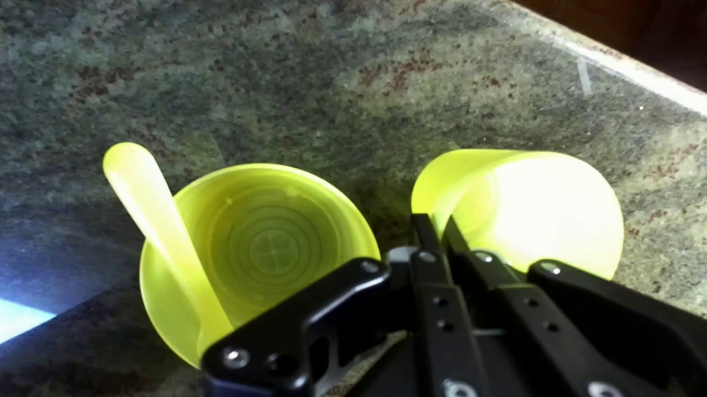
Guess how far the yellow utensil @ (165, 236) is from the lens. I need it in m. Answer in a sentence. The yellow utensil @ (165, 236) is at a depth of 0.187m.
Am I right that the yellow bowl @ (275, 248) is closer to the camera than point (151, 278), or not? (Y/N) N.
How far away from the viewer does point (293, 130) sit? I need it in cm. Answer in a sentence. Point (293, 130) has a depth from the camera of 23.5cm.
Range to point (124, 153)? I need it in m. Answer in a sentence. The distance between the lens and point (124, 153) is 0.176m.
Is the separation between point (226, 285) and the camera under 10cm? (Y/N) N.
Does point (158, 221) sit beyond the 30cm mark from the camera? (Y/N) N.
